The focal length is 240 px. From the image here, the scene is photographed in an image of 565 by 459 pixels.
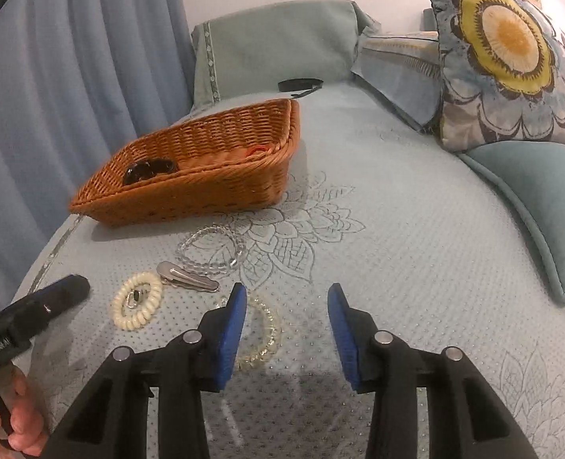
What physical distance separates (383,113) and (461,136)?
235 mm

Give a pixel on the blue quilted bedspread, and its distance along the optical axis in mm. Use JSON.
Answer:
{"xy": [409, 232], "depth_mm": 185}

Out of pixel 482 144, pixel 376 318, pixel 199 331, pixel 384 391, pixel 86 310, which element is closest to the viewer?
pixel 384 391

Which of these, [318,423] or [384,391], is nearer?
[384,391]

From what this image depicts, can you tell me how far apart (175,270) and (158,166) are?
0.535 feet

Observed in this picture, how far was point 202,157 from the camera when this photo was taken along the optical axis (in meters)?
0.331

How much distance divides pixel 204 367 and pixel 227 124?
32.5 centimetres

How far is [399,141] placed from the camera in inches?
13.08

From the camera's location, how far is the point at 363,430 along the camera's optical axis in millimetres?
86

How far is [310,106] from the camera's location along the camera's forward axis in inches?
21.52

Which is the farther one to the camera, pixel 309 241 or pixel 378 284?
pixel 309 241

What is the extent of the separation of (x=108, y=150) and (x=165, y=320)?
27.94 inches

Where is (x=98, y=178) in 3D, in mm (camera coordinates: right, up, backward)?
(-265, 74, -271)

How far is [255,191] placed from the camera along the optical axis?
20.6 centimetres

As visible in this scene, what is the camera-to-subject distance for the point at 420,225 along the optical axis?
0.189m

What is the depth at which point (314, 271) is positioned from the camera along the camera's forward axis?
0.554 ft

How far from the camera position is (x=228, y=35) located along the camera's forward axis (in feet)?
2.815

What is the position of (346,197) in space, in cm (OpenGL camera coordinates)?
(6.2, 3.1, -23.0)
